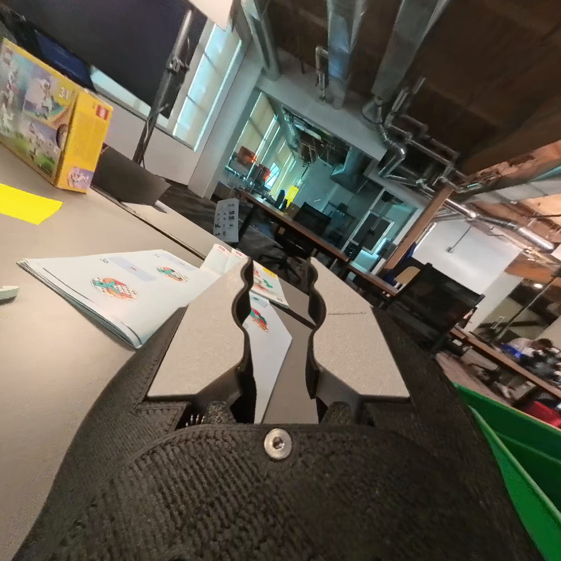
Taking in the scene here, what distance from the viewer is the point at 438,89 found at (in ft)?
10.401

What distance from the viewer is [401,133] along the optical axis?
402.1 centimetres

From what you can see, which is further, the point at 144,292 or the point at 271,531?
the point at 144,292

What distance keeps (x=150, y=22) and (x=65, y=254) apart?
2104 mm

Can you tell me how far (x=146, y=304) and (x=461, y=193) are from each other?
5826 millimetres

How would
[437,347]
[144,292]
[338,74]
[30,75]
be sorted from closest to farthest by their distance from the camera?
[144,292]
[30,75]
[437,347]
[338,74]

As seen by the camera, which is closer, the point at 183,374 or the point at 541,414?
the point at 183,374

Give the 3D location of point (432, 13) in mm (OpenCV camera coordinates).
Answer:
(1335, -2340, 2066)

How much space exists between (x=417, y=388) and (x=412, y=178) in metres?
6.047

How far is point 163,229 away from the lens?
0.442m

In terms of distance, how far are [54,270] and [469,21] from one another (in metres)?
4.293

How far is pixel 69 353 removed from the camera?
158mm

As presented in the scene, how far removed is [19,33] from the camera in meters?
1.080

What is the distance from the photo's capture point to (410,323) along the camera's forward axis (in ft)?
6.101

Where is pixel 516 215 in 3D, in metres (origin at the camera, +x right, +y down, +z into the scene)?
(4.718, -1.308, 4.713)

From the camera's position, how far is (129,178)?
513mm

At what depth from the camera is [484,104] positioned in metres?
3.110
